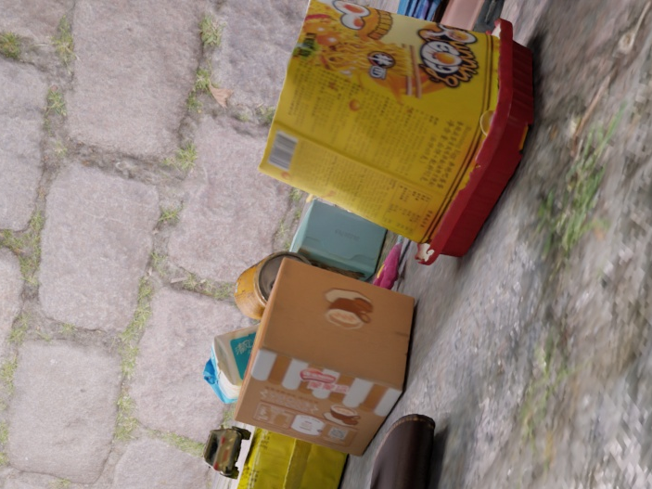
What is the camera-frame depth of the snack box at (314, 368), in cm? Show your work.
Opposite edges: (355, 279), (307, 442)
Physical size parallel to the image plane ≈ 11.4 cm
Size in the image = √((355 - 307)² + (442 - 279)²) = 170 px
Focal length ≈ 850 px
Depth = focal length · physical size / size in the image = 850 · 11.4 / 170 = 57.0 cm
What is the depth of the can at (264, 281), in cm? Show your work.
Opposite edges: (296, 252), (241, 312)
Physical size parallel to the image plane ≈ 7.9 cm
Size in the image = √((296 - 241)² + (312 - 252)²) = 81 px
Depth = focal length · physical size / size in the image = 850 · 7.9 / 81 = 82.9 cm
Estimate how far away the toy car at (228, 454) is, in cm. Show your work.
Opposite edges: (236, 426), (221, 474)
Physical size parallel to the image plane ≈ 4.3 cm
Size in the image = √((236 - 221)² + (474 - 426)²) = 50 px
Depth = focal length · physical size / size in the image = 850 · 4.3 / 50 = 73.1 cm
